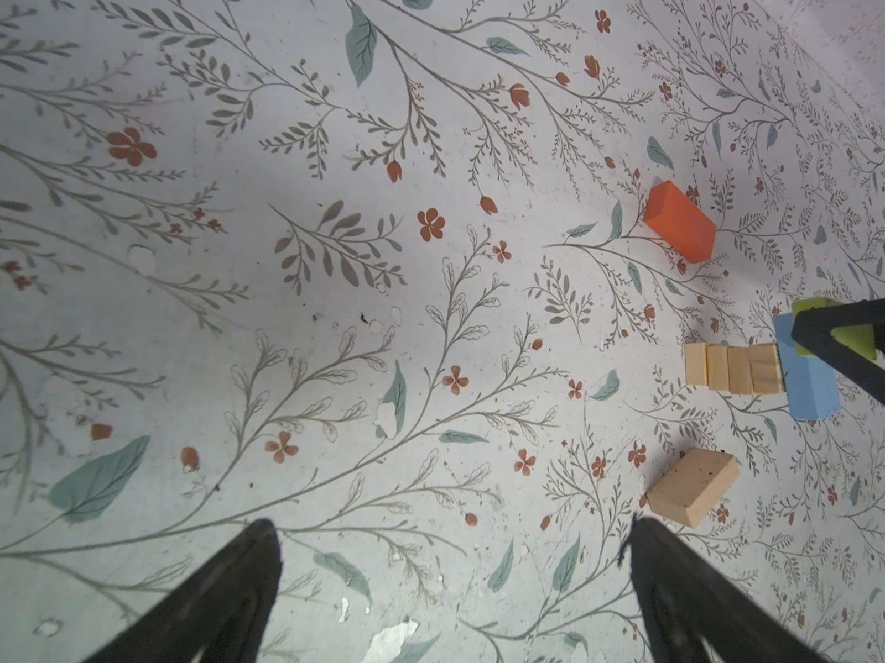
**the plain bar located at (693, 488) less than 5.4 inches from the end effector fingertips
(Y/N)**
N

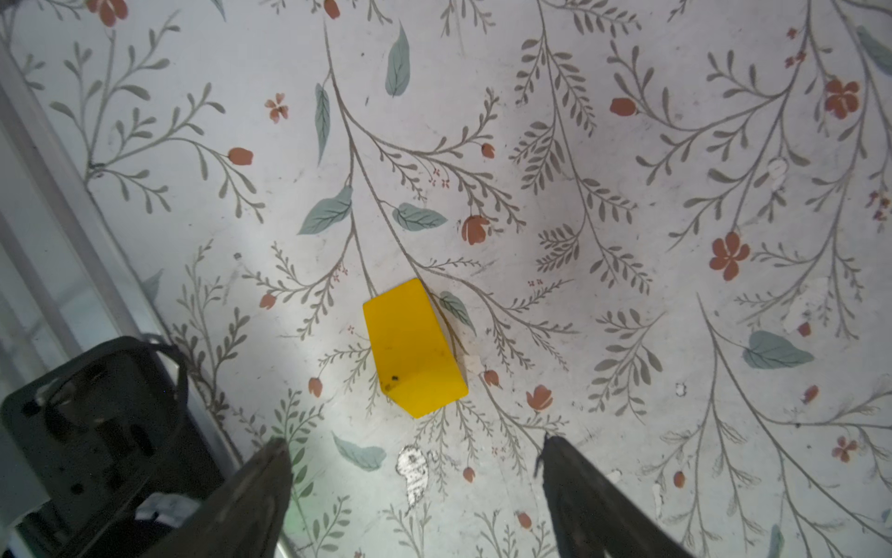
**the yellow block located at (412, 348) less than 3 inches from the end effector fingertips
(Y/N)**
Y

